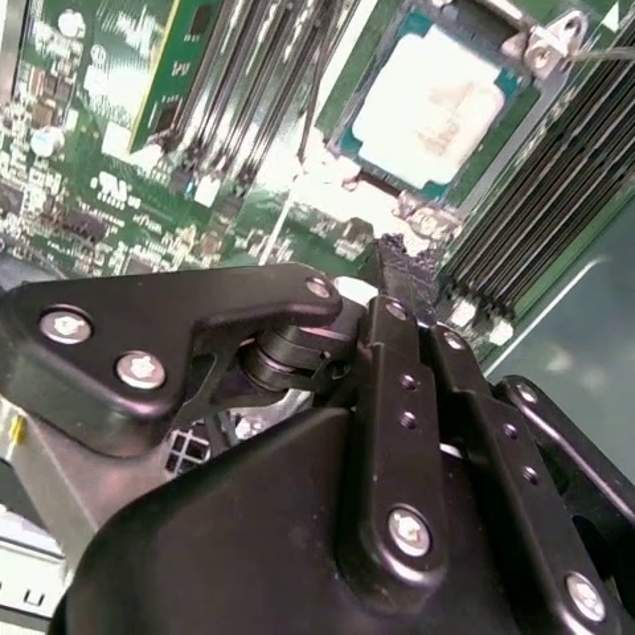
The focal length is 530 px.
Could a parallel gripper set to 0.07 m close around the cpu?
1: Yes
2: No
1: Yes

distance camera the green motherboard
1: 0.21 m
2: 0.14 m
1: 0.21 m

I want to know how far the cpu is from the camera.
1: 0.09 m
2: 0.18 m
2: 0.18 m

